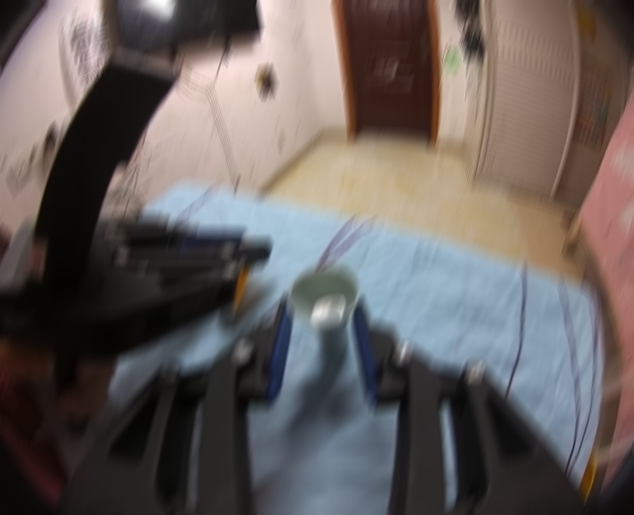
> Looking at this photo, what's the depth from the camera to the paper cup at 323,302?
0.4 feet.
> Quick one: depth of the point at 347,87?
6.4 feet.
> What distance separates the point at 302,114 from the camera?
6.3 feet.
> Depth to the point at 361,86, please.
6.3 feet.
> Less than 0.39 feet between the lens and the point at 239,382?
Yes.
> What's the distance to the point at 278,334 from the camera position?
0.3 feet.
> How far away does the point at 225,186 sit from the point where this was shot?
4.3 feet.
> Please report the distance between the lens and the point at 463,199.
4.7 feet.
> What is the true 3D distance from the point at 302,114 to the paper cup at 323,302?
7.2 feet.
